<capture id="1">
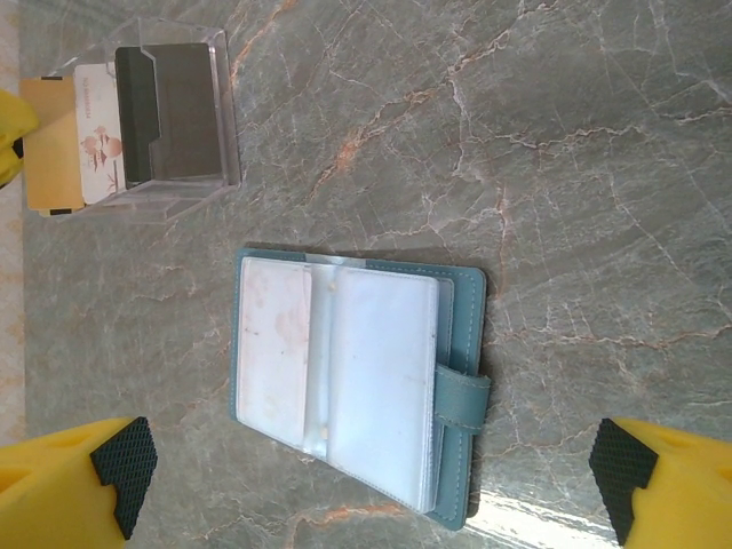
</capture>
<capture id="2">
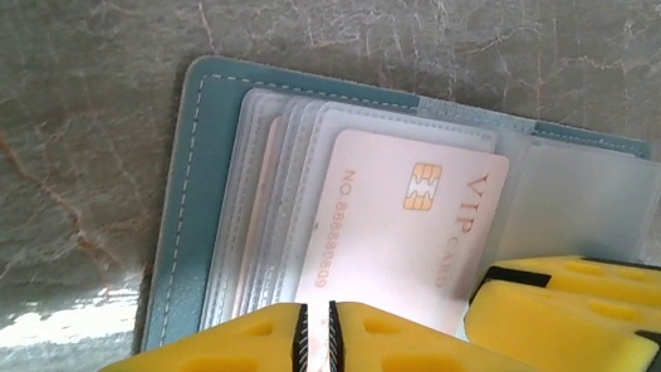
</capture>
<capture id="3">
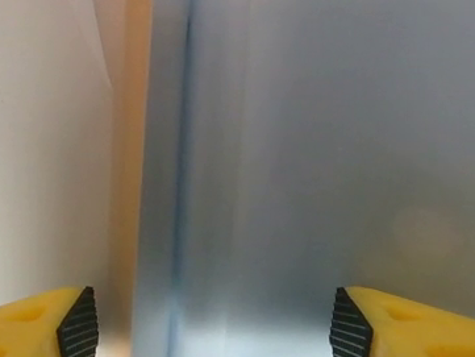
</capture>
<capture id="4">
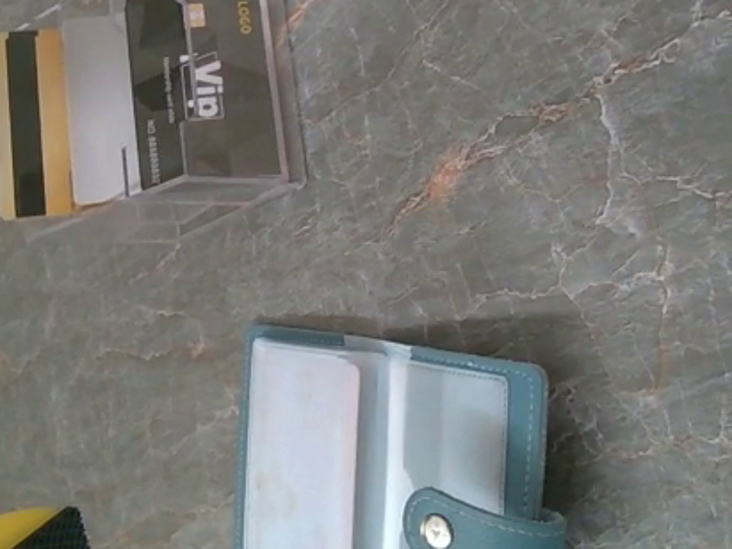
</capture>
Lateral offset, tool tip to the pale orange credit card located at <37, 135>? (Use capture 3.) Left by 3.2 cm
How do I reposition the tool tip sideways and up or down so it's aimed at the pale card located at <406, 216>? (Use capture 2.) Right by 2.1 cm; up by 0.6 cm
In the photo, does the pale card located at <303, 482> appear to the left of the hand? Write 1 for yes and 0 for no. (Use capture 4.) 1
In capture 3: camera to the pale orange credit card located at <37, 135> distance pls 9.2 cm
